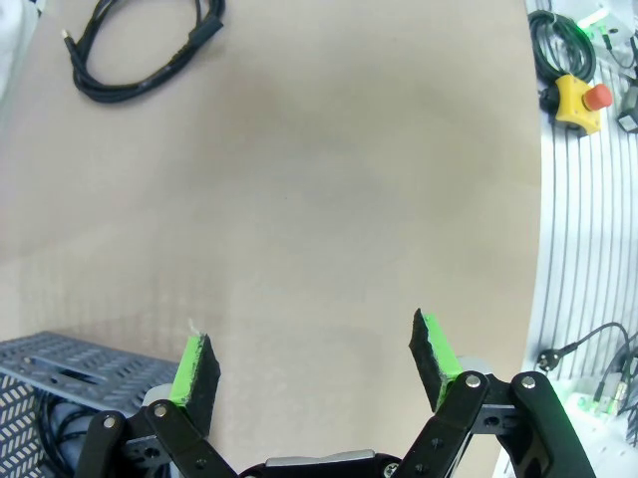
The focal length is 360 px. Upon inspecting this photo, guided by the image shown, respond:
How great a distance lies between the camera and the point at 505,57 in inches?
12.59

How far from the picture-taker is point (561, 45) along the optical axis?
46.7 cm

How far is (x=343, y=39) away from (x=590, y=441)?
0.614 meters

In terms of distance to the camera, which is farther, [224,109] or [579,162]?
[579,162]

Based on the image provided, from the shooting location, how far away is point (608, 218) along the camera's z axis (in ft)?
1.580

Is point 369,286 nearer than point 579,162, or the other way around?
point 369,286

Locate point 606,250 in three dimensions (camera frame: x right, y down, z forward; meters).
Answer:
(0.489, 0.010, 0.481)

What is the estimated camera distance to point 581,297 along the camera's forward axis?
0.477m

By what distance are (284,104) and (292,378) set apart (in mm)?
246

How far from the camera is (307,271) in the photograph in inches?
12.12

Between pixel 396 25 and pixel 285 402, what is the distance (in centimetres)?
38.0

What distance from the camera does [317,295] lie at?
0.309 metres

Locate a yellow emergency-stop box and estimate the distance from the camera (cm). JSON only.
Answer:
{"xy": [578, 100], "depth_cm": 41.8}

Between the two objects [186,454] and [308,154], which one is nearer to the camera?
[186,454]

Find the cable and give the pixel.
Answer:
(141,55)

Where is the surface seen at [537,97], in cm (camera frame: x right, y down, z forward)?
(23.7, -16.1, 32.3)

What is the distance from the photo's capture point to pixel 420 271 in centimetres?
31.4

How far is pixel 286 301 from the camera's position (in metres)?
0.307

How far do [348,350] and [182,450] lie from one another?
0.818ft
